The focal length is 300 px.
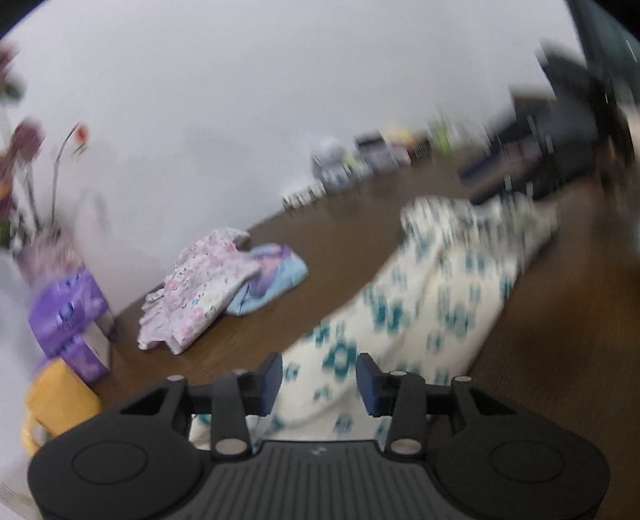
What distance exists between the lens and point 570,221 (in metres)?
0.317

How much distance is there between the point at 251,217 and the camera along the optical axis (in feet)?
2.265

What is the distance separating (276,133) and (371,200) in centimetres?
30.0

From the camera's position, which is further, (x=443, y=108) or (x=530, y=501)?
(x=443, y=108)

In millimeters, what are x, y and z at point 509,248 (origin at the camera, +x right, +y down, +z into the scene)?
(214, -47, 286)

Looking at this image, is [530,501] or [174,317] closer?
[530,501]

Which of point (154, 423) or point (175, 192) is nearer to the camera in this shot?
point (154, 423)

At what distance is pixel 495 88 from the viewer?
1.103 metres

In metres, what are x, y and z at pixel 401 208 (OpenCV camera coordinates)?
(0.146, -0.148, 0.512)

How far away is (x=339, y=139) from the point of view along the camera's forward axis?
2.494 ft

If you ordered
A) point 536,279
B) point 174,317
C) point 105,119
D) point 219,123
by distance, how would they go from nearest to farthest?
point 536,279 < point 174,317 < point 105,119 < point 219,123

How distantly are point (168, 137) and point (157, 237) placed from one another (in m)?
0.221

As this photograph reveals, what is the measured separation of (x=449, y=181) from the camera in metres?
0.567

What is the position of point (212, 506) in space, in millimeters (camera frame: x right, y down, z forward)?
(-19, 39, 40)

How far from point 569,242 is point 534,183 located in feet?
0.493

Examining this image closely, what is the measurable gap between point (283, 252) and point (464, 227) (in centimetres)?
27.5

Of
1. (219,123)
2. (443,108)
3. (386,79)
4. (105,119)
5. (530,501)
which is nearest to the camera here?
(530,501)

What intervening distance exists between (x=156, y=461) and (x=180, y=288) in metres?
0.441

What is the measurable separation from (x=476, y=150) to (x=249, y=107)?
65.3cm

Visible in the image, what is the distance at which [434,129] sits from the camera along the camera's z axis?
2.685 feet

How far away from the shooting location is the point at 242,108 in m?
0.586

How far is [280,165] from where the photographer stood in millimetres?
691

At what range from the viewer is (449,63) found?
0.921m
